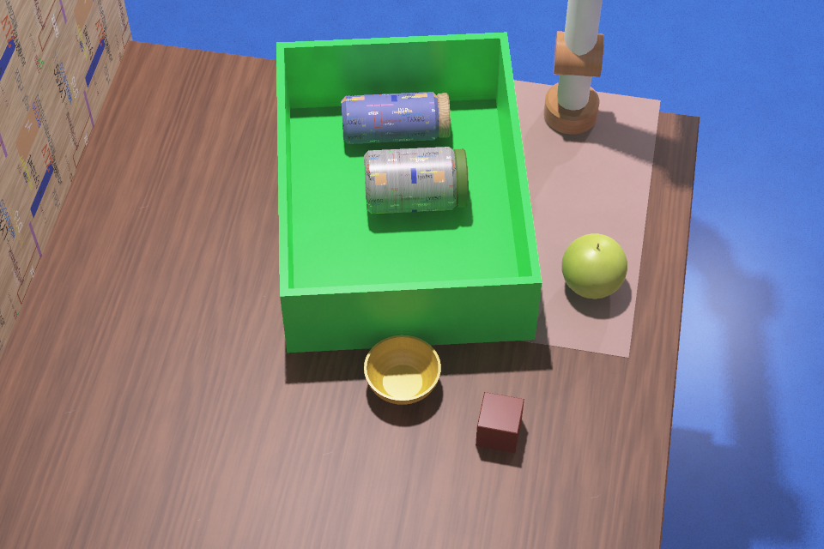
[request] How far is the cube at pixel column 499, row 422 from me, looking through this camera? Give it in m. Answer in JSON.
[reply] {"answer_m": 1.68}
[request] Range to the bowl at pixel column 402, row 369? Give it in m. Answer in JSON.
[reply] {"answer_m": 1.77}
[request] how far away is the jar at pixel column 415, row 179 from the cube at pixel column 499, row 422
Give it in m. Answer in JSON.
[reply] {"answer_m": 0.34}
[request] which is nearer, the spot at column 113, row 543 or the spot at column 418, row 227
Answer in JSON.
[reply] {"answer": "spot at column 113, row 543"}
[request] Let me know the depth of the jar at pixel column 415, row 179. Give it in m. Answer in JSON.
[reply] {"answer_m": 1.85}
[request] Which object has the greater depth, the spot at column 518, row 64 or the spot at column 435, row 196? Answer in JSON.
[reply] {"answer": "spot at column 518, row 64"}
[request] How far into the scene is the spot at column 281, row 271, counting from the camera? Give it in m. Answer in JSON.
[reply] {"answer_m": 1.71}
